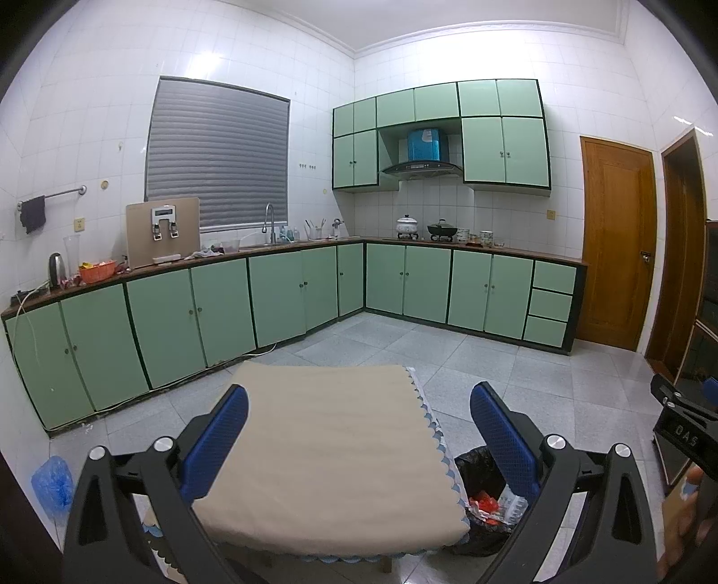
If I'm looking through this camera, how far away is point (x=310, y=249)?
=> 2.1m
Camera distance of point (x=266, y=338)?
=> 1.9m
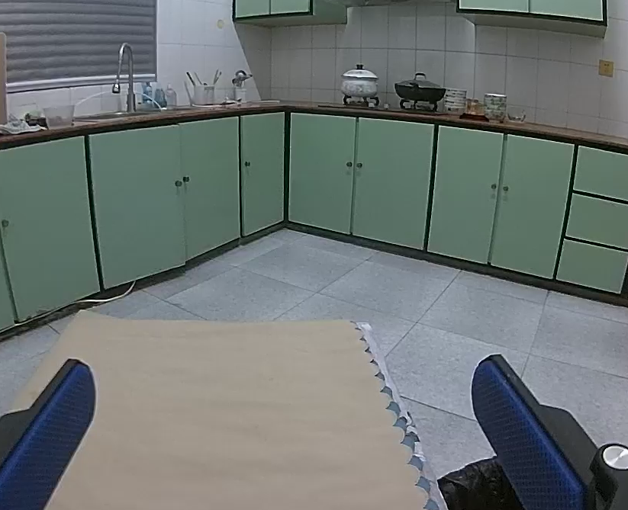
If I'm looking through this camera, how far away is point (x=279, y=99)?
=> 3.2m
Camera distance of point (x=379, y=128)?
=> 2.4m
